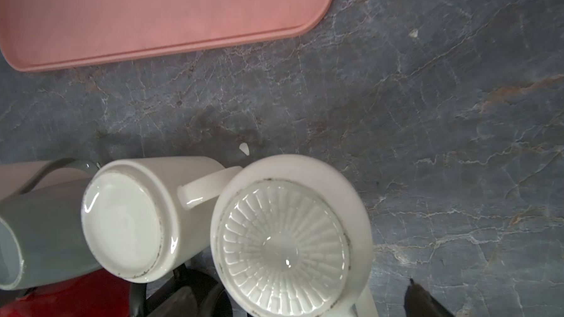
A mislabeled point sits on the cream mug @ (123, 220) although it was supposed to mark the white mug @ (289, 245). Is the mistake an offset to the left or right?
A. left B. right
A
Would the claim 'the white mug @ (289, 245) sits to the left of the cream mug @ (123, 220) from the camera's view' be accurate?
A. no B. yes
A
